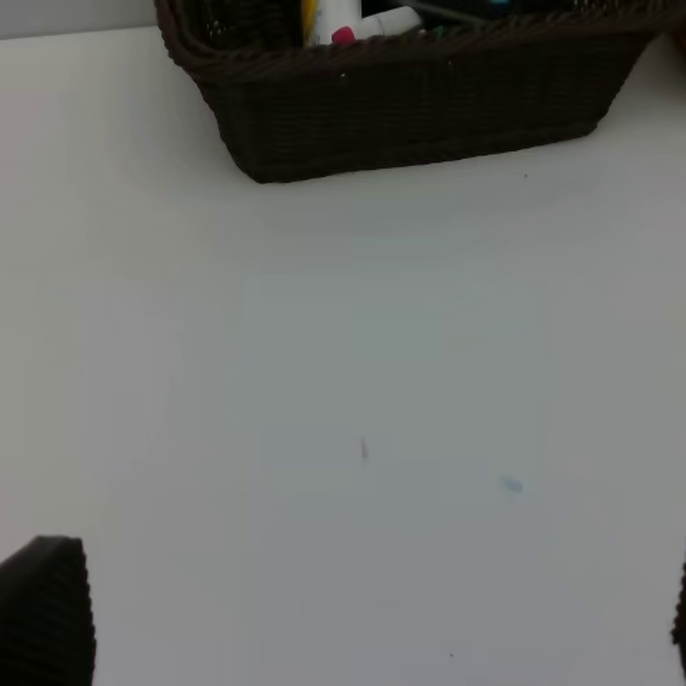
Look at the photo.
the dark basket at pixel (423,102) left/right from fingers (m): right: 0.036
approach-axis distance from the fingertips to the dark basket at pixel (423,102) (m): 0.419
